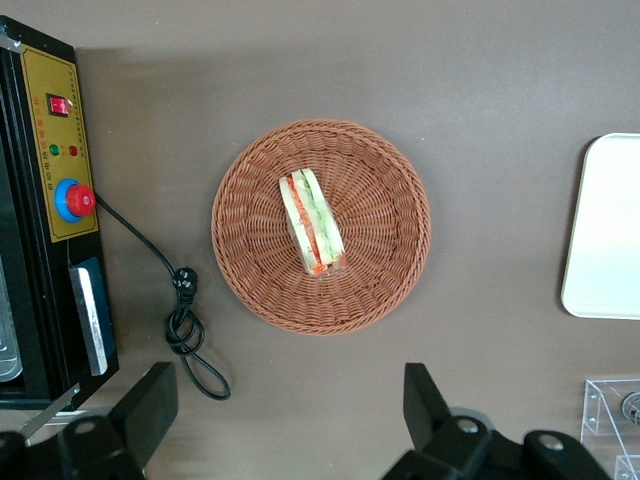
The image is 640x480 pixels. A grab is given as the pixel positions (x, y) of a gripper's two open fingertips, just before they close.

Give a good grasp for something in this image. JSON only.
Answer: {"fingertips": [[163, 323], [206, 345]]}

